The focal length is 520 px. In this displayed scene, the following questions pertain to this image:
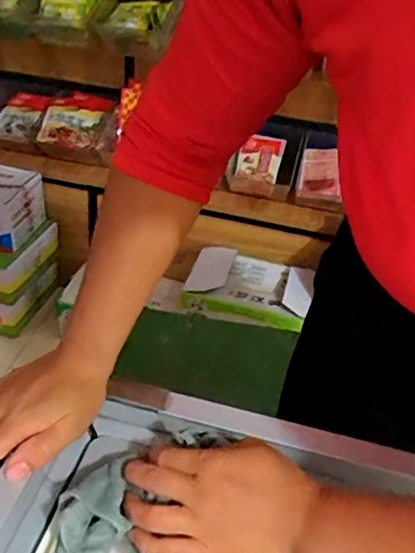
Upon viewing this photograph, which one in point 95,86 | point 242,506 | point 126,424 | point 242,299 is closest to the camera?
point 242,506

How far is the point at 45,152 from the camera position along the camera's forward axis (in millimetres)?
1493

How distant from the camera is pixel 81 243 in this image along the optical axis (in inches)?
65.63

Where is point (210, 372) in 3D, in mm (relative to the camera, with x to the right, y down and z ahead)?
(5, 189, 1030)

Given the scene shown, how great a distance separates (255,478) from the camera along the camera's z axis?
368 mm

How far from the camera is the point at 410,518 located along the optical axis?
1.050 feet

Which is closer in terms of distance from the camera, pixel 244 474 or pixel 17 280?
pixel 244 474

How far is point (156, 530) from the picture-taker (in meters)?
0.368

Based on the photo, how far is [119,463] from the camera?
0.420 meters

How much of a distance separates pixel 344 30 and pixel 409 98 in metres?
0.042

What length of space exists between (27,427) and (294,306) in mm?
1058

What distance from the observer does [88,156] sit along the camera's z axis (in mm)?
1516

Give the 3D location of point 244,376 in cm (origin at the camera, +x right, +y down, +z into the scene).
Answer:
(7.4, 19.9, 103.8)

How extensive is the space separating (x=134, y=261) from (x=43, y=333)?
1245 millimetres

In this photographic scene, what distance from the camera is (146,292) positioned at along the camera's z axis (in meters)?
0.447

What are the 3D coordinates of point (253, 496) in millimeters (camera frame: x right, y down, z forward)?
(32, 153, 366)

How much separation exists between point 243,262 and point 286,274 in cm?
13.0

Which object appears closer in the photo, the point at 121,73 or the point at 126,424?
the point at 126,424

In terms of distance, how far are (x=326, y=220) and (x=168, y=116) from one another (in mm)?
1135

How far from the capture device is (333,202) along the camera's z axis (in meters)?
1.448

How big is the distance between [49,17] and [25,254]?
62.6cm

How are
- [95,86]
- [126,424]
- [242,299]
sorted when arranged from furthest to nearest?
[95,86] > [242,299] > [126,424]

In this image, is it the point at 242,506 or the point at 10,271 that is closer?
the point at 242,506
